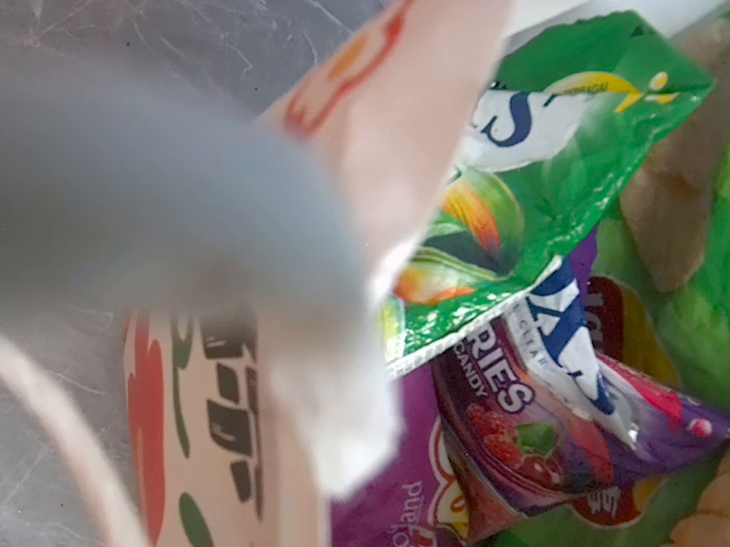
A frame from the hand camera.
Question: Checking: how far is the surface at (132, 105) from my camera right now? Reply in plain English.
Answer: The surface at (132, 105) appears at a camera distance of 12.4 inches.

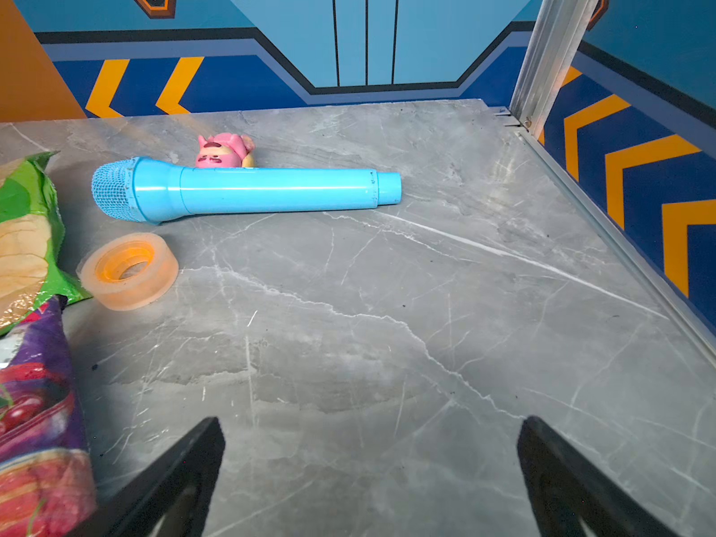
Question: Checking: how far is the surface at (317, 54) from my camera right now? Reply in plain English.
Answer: The surface at (317, 54) appears at a camera distance of 14.5 inches.

